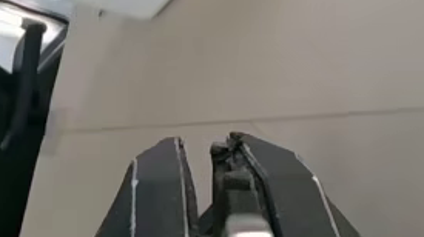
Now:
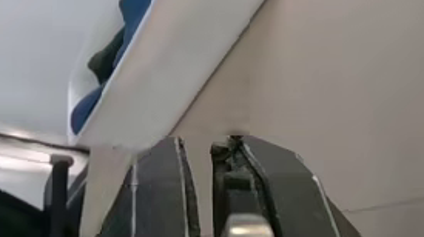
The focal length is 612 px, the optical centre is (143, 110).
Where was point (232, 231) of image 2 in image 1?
on the gripper
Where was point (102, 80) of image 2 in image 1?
out of view
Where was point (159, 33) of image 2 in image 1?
out of view
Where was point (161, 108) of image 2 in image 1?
out of view
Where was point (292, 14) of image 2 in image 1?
out of view
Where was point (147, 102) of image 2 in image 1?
out of view
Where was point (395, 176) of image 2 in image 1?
out of view
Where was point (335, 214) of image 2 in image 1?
on the gripper
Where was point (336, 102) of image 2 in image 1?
out of view
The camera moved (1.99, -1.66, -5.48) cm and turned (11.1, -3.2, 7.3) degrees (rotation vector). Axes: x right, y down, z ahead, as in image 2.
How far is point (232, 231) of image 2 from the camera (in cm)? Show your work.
Match in image 1: it moves with the camera, so can't triangulate
Estimated depth ≈ 6.8 cm
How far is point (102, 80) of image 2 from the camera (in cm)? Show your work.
Match in image 1: out of view, so can't triangulate
Estimated depth ≈ 60.7 cm
